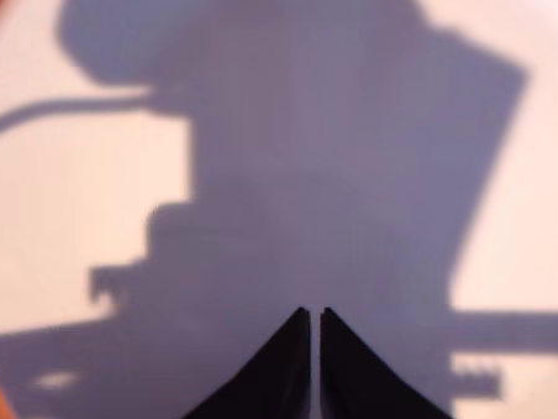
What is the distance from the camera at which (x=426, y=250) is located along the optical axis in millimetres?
157

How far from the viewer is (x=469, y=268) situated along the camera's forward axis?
157 mm

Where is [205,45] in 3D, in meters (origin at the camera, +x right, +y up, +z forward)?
(-0.021, 0.046, 0.159)

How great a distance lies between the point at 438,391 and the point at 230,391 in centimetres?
8.6

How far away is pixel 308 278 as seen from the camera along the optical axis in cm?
15.8

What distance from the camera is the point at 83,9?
0.156m

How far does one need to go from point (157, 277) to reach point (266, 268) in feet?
0.100

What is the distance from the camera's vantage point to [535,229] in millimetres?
156

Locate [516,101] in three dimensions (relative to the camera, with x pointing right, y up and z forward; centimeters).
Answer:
(6.7, 3.0, 15.6)

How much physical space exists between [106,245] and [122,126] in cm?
3.3

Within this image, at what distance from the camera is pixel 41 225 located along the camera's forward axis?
0.515ft

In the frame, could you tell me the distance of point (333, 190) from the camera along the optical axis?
0.158 metres

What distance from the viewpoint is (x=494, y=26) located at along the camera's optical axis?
157 millimetres

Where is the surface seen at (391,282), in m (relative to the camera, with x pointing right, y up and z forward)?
(0.032, -0.021, 0.157)

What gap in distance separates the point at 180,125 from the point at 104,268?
45mm

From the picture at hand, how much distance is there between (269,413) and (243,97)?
0.319 ft

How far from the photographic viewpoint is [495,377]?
0.156m

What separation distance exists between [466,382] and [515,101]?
0.080m
